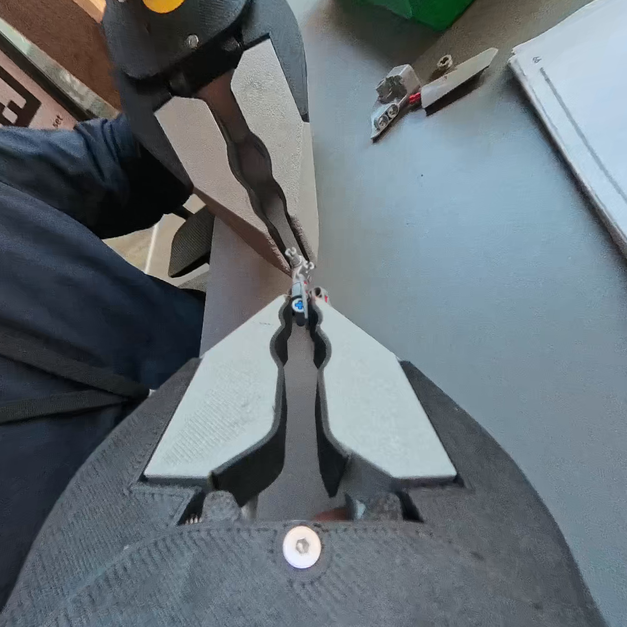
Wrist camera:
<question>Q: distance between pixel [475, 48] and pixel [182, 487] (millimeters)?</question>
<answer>~256 millimeters</answer>
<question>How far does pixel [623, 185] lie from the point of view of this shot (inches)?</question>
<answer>~4.9 inches</answer>
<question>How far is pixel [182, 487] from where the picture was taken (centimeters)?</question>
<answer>~6.0 centimeters</answer>
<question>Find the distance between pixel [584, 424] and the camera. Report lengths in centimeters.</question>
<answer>~11.1 centimeters</answer>
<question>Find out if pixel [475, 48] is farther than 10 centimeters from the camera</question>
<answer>Yes</answer>
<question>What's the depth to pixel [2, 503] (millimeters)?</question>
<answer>~207 millimeters</answer>
